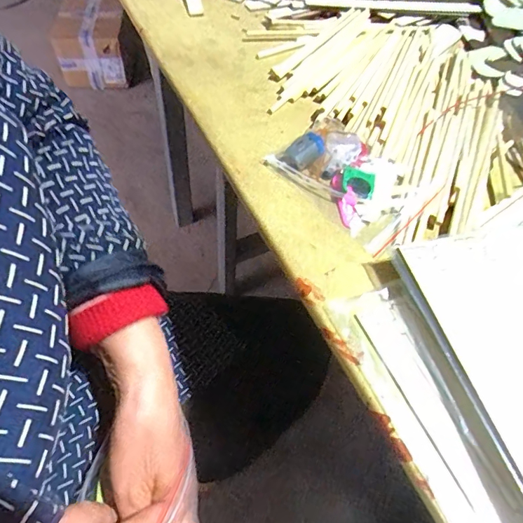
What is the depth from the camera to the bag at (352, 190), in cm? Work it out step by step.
Edges: (305, 131), (411, 223)
Real span parallel to the image plane ~ 10.5 cm
Span in pixels = sqrt((411 - 305)**2 + (223 - 131)**2) = 140 px
Focal length ~ 410 px
Depth = focal length * real span / span in pixels = 410 * 10.5 / 140 = 30.8 cm
